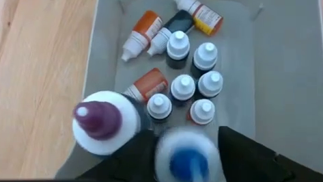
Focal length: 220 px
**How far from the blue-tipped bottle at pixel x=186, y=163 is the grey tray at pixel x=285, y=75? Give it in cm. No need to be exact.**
11

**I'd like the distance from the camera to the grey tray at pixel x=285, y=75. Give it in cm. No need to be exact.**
15

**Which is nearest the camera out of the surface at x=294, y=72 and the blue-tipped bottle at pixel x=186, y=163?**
blue-tipped bottle at pixel x=186, y=163

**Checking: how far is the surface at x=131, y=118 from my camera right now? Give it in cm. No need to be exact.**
10

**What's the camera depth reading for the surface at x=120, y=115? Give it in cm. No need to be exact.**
10

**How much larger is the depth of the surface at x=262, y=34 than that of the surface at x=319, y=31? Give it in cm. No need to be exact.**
6

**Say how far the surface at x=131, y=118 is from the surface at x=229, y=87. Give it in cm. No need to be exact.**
12

